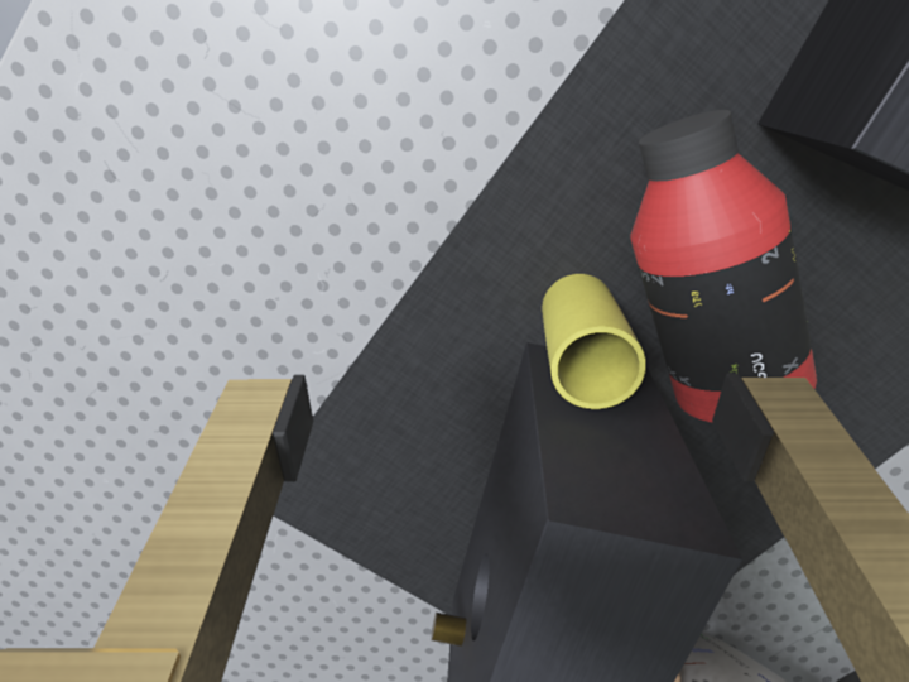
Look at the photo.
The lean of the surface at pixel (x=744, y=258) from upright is 83°.
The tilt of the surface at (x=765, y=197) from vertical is 37°.
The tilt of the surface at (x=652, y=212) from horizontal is 72°.
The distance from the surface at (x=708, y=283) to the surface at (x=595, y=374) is 5.6 cm.
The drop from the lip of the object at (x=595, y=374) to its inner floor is 5.4 cm.
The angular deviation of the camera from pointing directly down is 26°.
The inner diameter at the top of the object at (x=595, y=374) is 2.8 cm.
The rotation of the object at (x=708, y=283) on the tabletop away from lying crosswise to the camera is 68°.
